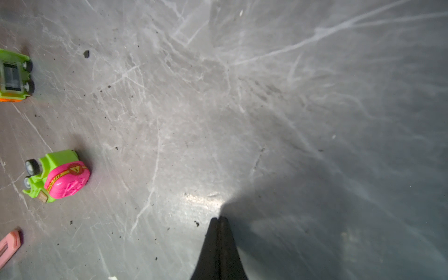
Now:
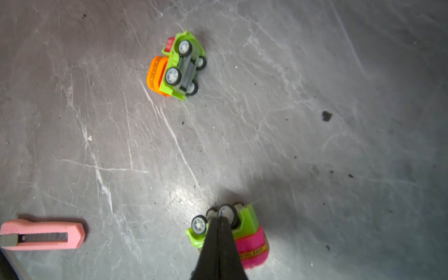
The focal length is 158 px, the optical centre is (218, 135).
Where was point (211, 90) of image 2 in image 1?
[39, 80]
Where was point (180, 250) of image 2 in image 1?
[61, 209]
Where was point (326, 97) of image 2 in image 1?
[83, 40]
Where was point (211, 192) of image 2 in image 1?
hidden
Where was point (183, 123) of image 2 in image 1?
[35, 115]
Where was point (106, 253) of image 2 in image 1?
[34, 243]
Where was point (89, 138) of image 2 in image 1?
[4, 163]
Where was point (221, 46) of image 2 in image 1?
[34, 45]
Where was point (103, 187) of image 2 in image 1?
[19, 194]
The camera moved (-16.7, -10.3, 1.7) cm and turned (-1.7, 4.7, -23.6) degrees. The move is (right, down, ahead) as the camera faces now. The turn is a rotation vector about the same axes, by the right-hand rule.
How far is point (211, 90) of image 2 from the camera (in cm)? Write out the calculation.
Match in image 1: (39, 80)
Lens distortion: small
Corrected for the turn = (39, 80) rotated by (1.7, -4.7, 23.6) degrees = (47, -9)
Shift in x = 47 - 211 = -164 px
Pixels from centre = 47 - 218 = -171 px
Depth = (focal length * move right - pixels from centre * move ahead) / shift = (158 * (-16.7) - (-171) * 1.7) / (-164) = (-2638.6 - (-290.7)) / (-164) = -2347.9 / (-164) = 14.3 cm
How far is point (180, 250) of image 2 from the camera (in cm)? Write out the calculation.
Match in image 1: (61, 209)
Lens distortion: small, but non-square pixels can throw off triangulation
Depth: about 14.2 cm
